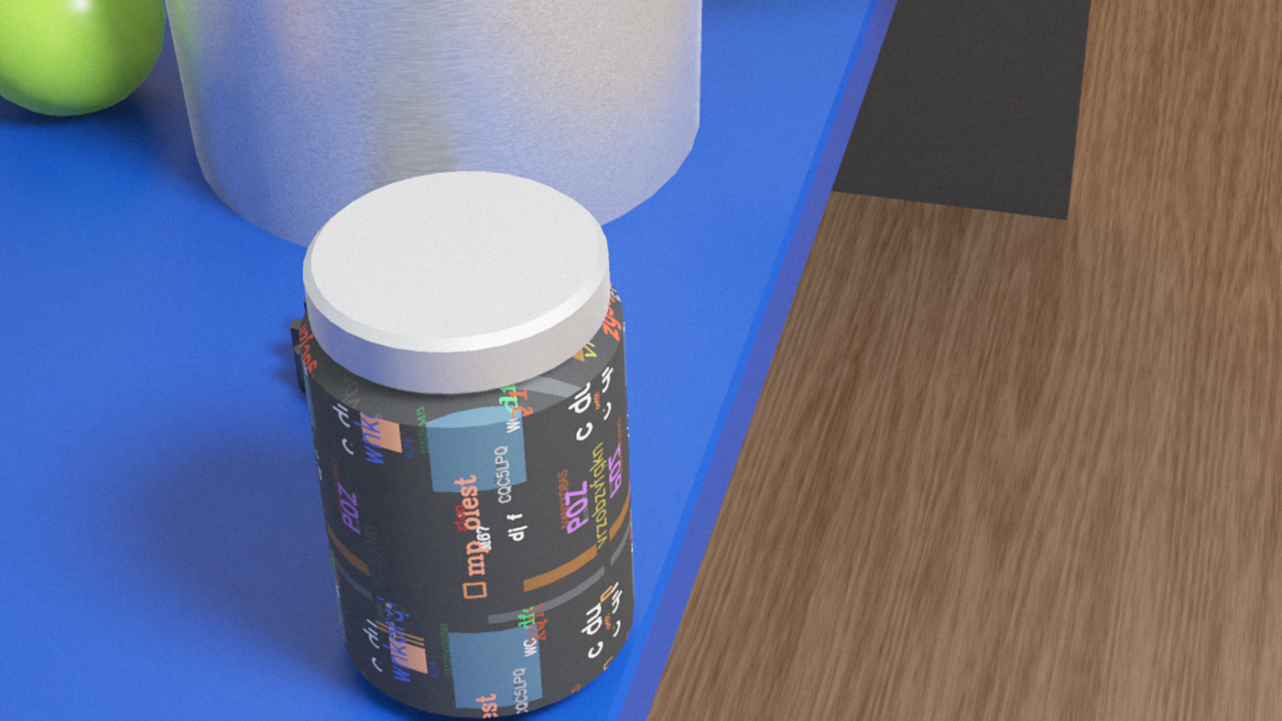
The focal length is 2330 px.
The distance from the camera to the jar near <471, 440> comes out to 49 cm.
Pixel <622, 370> and pixel <777, 582> differ in depth, and the closer of them is pixel <622, 370>.
distance from pixel <777, 582> to the jar near <471, 440> is roughly 139 cm
In camera coordinates, pixel <507, 257> has a depth of 50 cm.
